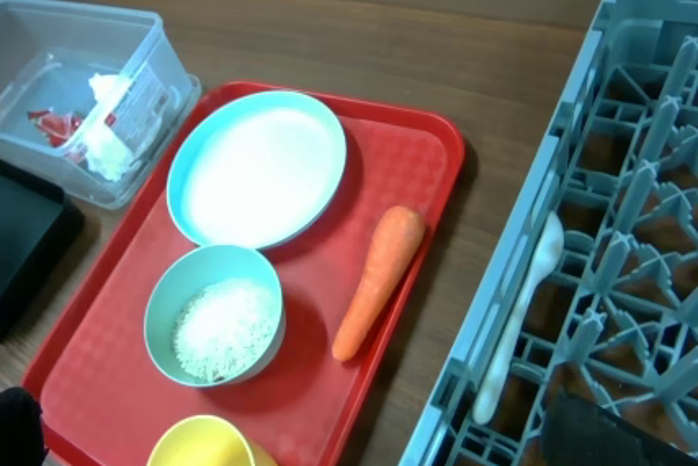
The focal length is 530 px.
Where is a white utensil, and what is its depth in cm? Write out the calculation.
Location: (551, 239)
Edges: (479, 424), (559, 222)
Apparent size = sqrt((559 - 479)^2 + (424 - 222)^2) = 217 px
Actual size: about 15.0 cm
Depth = focal length * actual size / apparent size = 530 * 15.0 / 217 = 36.6 cm
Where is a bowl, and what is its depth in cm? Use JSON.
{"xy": [214, 264], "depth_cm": 45.6}
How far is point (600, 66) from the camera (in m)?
0.401
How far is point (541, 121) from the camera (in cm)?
45.9
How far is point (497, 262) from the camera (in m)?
0.310
